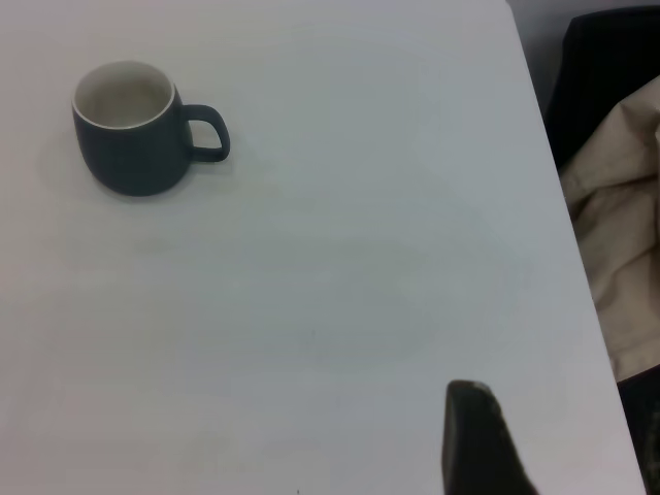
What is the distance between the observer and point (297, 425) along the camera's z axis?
465mm

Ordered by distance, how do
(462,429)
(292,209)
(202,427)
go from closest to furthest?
1. (462,429)
2. (202,427)
3. (292,209)

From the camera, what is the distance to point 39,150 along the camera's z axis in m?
0.58

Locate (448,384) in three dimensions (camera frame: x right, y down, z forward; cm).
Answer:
(9.6, 10.2, 48.9)

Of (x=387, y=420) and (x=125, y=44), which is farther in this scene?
(x=125, y=44)

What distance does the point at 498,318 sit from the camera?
20.53 inches

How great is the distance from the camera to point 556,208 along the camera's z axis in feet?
1.92

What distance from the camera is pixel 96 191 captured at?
0.56 metres

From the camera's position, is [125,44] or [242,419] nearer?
[242,419]

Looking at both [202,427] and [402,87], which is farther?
[402,87]

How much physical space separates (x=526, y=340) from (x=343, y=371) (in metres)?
0.15

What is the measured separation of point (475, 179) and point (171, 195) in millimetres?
283

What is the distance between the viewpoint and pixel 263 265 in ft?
1.75

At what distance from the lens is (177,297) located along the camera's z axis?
51.3cm

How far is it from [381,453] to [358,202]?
0.22m

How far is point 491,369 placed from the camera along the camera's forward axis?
19.56 inches

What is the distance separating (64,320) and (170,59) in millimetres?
297

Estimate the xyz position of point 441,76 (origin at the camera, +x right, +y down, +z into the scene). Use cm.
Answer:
(12.4, -18.6, 66.4)

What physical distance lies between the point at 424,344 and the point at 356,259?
0.309 feet

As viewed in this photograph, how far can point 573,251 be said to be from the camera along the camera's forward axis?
0.56 m

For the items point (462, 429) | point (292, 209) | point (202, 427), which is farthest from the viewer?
point (292, 209)

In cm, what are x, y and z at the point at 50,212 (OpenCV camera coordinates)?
(-23.7, -3.5, 54.8)

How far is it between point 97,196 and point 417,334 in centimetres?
30.4
